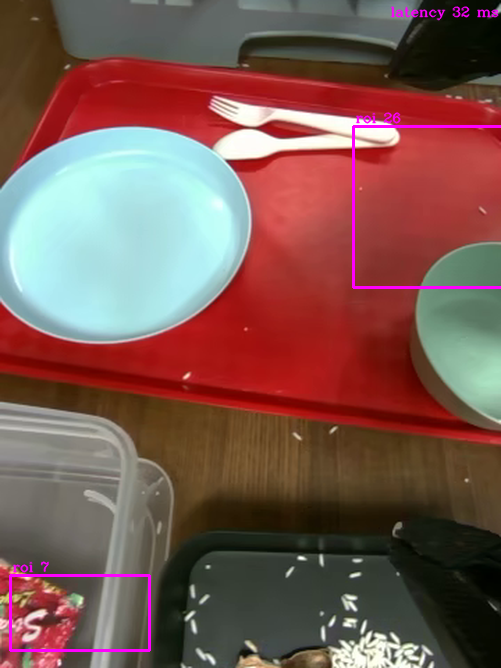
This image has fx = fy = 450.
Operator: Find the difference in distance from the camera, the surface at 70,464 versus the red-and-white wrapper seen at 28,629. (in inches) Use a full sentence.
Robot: Subtracting the depth of the red-and-white wrapper seen at 28,629 from that of the surface at 70,464 gives 2.1 inches.
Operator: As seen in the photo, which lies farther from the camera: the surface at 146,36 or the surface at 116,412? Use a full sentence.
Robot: Depth comparison of the surface at 146,36 and the surface at 116,412: the farther is the surface at 146,36.
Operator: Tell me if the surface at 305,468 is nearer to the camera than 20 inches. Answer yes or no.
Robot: yes
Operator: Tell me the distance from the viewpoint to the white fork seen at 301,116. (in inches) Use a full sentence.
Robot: Measured from the camera, the white fork seen at 301,116 is 14.6 inches away.
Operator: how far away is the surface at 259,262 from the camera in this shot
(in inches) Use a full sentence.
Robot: The distance from the camera to the surface at 259,262 is 12.7 inches.
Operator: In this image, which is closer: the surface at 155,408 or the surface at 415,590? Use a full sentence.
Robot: Measured from the camera, the closer of the surface at 155,408 and the surface at 415,590 is the surface at 415,590.
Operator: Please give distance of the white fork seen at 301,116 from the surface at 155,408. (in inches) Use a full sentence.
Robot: The surface at 155,408 lies at a distance from the white fork seen at 301,116 of about 10.5 inches.
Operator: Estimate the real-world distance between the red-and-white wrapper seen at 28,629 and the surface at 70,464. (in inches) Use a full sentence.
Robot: The red-and-white wrapper seen at 28,629 and the surface at 70,464 sit about 3.1 inches from each other.
